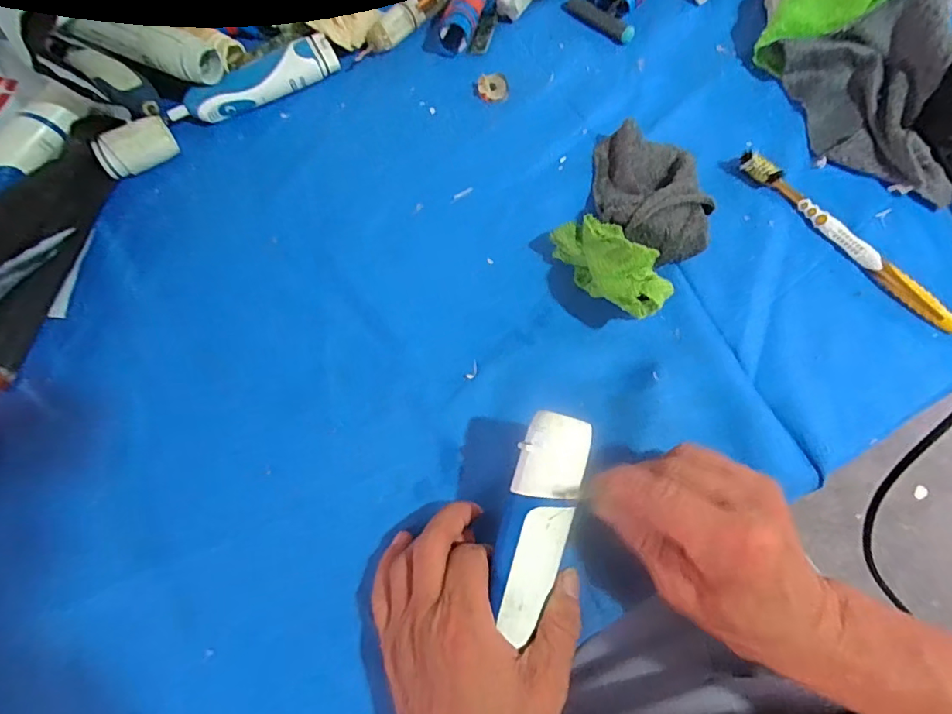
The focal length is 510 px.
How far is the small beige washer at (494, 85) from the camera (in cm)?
43.5
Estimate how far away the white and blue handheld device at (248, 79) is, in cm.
43.1
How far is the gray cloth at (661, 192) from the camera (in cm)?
38.0
